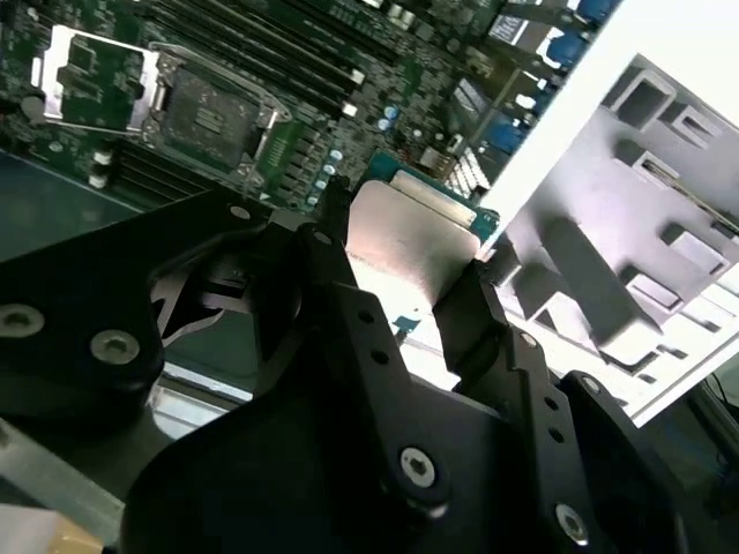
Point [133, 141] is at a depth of 13.3 inches.
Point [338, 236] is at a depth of 4.6 inches.
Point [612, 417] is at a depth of 3.9 inches.
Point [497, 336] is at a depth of 4.9 inches.
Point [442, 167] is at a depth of 12.6 inches.
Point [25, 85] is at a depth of 12.7 inches.
